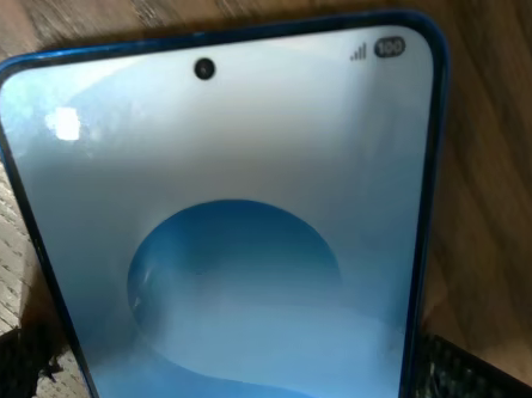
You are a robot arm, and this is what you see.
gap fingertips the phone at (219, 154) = 5.1 centimeters
